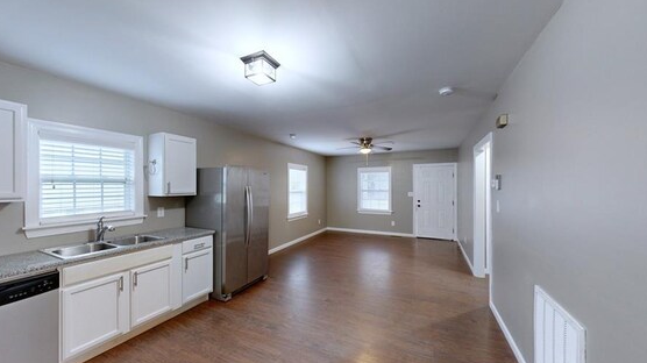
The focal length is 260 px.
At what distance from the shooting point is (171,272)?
2695mm

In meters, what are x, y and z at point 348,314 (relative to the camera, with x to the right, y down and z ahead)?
(0.26, 1.51, 2.96)

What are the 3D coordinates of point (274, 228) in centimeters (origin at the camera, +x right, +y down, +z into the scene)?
(-111, 103, 563)

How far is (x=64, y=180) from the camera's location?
2.36 metres

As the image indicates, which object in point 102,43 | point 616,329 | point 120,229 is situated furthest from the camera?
point 120,229

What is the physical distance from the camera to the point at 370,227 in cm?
777

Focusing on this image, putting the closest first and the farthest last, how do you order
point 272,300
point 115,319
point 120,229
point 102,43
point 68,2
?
point 68,2 < point 102,43 < point 115,319 < point 120,229 < point 272,300

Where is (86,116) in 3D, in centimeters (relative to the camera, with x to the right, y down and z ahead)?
(-241, -65, 251)

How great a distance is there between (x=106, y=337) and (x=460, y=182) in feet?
21.6

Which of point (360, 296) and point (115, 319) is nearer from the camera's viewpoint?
point (115, 319)

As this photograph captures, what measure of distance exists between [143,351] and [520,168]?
11.6 ft

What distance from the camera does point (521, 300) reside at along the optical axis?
7.19 feet

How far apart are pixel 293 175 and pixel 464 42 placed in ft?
16.5

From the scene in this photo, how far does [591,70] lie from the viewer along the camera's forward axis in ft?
4.28

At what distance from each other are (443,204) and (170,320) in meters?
6.45

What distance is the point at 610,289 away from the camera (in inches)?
46.3

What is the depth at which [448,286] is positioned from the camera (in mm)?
3842

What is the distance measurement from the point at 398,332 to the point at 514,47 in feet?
8.62

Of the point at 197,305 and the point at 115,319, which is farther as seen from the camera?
the point at 197,305

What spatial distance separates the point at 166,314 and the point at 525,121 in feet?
12.4

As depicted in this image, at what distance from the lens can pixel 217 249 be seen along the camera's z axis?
329 cm

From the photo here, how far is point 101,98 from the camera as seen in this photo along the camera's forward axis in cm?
264

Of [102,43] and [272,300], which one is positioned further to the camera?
[272,300]
